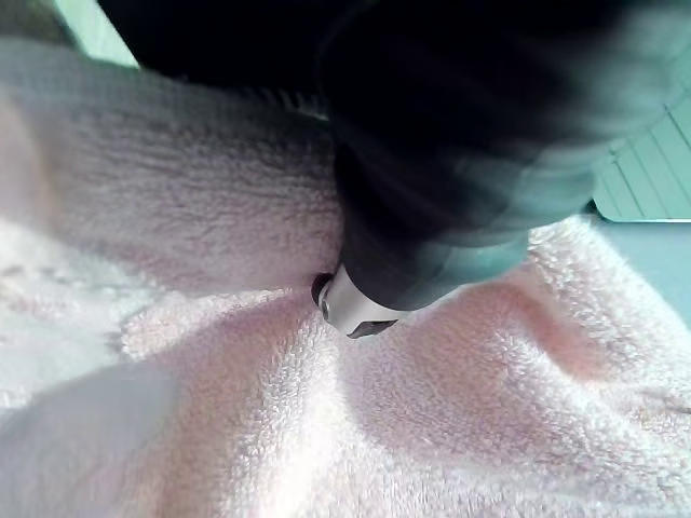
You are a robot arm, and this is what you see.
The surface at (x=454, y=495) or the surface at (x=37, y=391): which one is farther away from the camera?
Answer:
the surface at (x=37, y=391)
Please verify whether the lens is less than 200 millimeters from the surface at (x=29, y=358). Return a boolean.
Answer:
true
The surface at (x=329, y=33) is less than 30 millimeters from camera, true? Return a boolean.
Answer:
false
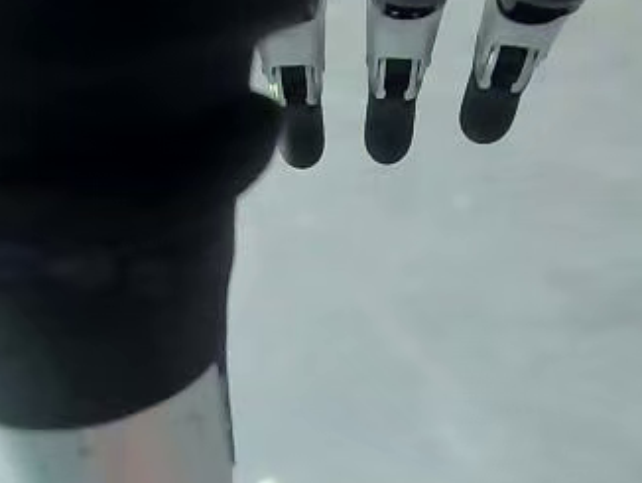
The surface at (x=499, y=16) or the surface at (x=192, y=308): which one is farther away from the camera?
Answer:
the surface at (x=499, y=16)
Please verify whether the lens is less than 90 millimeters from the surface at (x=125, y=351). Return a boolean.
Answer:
true
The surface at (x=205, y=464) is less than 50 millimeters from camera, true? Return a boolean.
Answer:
false
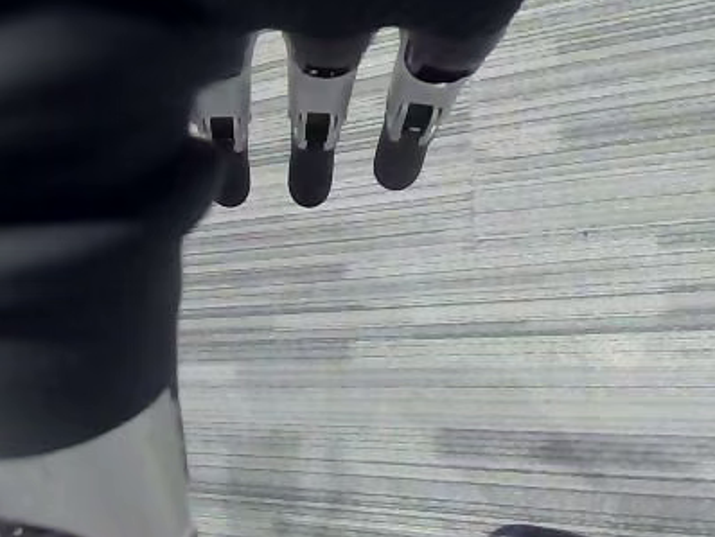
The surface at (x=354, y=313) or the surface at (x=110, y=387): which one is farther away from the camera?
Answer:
the surface at (x=354, y=313)
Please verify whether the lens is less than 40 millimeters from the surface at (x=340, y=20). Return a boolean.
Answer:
false
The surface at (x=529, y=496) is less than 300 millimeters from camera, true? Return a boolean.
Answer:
false
